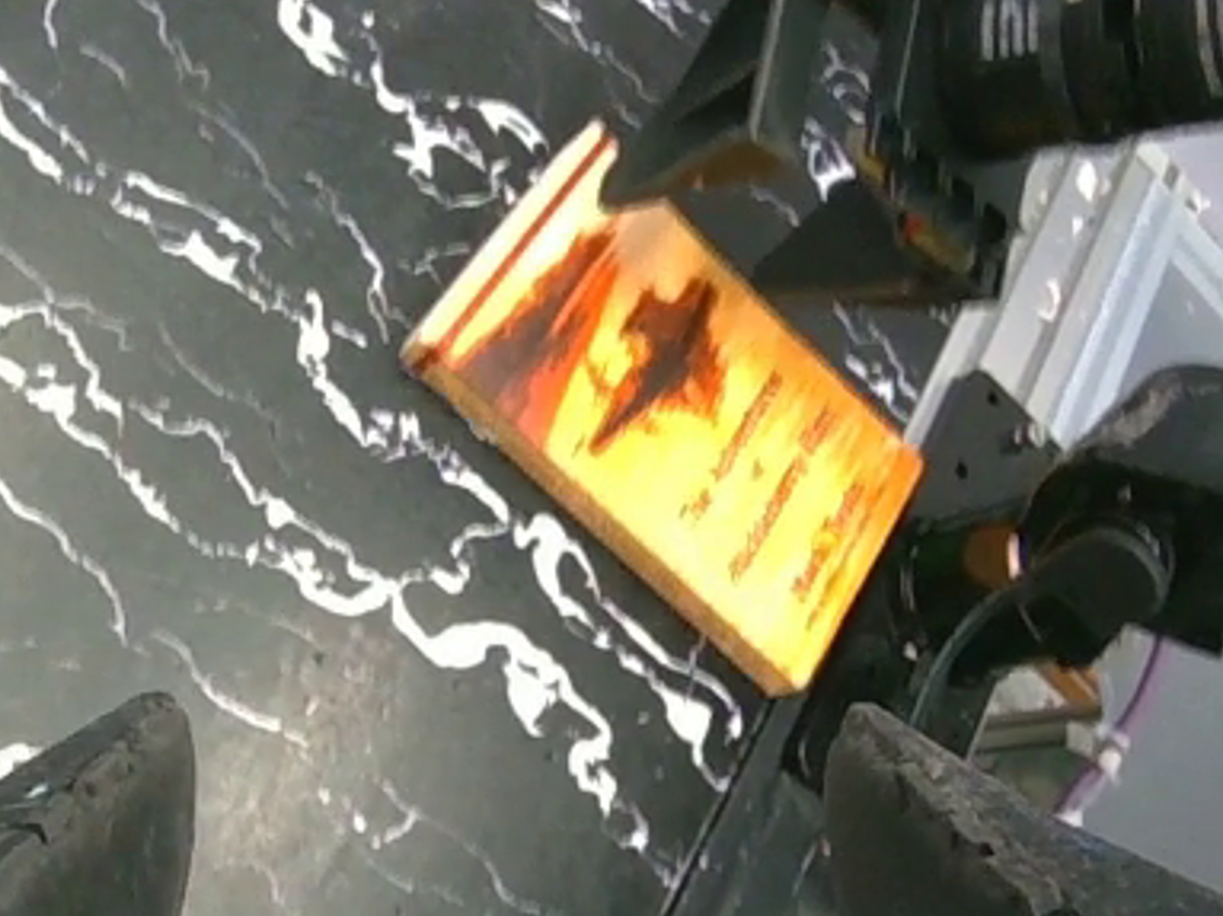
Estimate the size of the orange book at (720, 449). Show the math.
Real size ≈ 17.8 cm
Edge pixels: (492, 235), (862, 583)
Size in the image = √((862 - 492)² + (583 - 235)²) = 508 px
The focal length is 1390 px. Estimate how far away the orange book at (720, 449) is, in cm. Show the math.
Distance = focal length · real size / size in the image = 1390 · 17.8 / 508 = 48.7 cm
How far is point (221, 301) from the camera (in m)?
0.412
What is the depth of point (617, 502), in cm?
44.6
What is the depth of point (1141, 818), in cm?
56.7
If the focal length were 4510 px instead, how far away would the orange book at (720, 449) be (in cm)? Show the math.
Distance = focal length · real size / size in the image = 4510 · 17.8 / 508 = 158.0 cm
